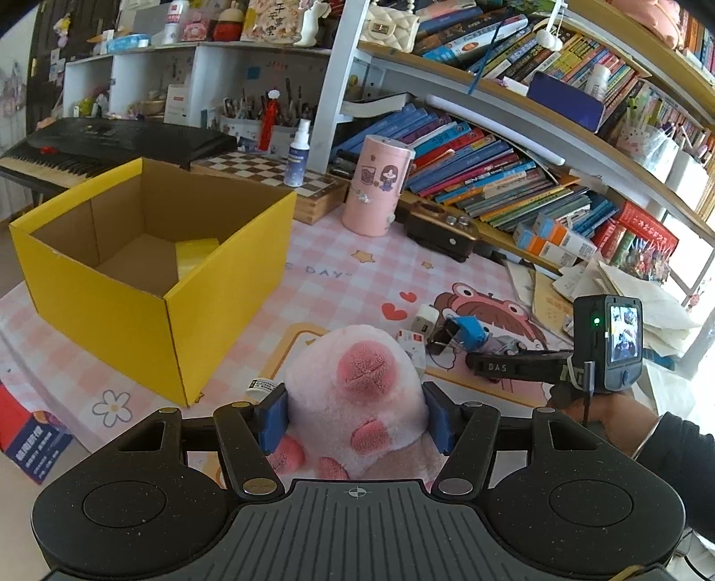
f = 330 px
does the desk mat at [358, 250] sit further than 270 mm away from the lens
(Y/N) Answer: Y
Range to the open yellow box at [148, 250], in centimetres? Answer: ~37.7 cm
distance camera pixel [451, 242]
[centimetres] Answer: ~55.9 cm
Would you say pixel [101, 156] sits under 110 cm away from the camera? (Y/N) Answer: Y
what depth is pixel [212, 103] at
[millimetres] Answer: ~732 mm
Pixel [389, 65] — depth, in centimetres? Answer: ~57.6 cm
